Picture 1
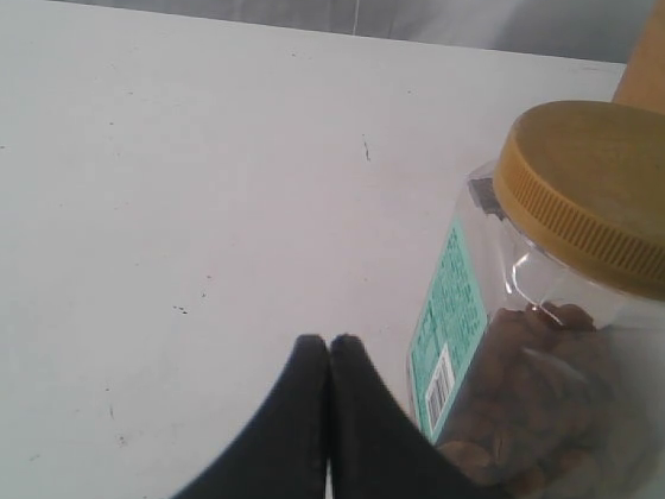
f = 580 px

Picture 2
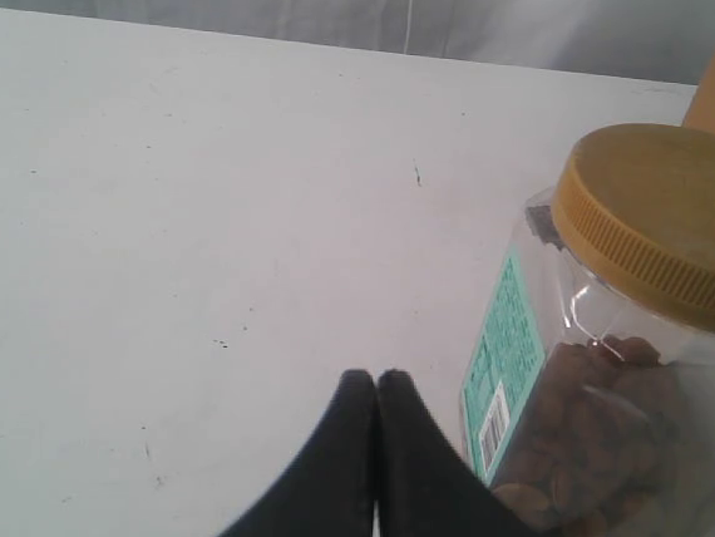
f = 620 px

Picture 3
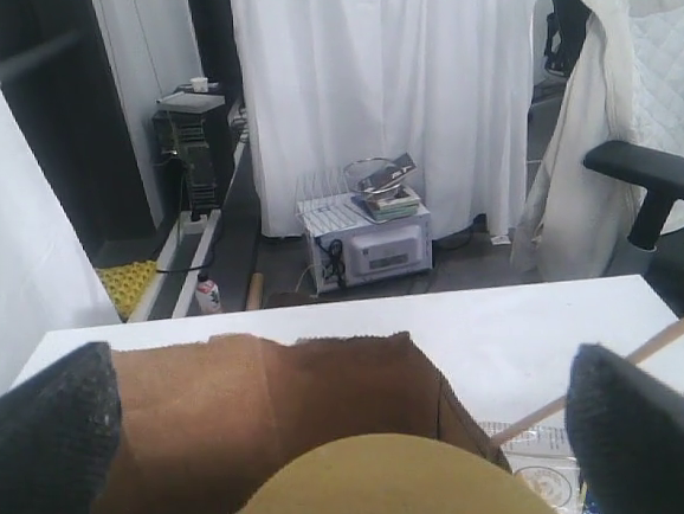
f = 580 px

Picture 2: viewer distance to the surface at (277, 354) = 32.6 cm.
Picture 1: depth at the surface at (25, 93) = 47.8 cm.
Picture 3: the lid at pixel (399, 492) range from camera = 14.5 cm.
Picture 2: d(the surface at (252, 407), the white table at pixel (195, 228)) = 14.6 cm.
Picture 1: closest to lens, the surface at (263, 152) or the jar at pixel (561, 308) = The jar at pixel (561, 308).
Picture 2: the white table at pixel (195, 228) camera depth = 39.9 cm.
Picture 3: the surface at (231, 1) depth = 179.1 cm.
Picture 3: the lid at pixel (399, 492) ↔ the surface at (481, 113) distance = 186.1 cm.
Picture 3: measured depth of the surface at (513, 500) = 14.6 cm.
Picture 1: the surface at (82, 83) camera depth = 50.3 cm.
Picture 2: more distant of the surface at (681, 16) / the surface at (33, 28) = The surface at (681, 16).
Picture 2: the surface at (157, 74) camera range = 56.8 cm.
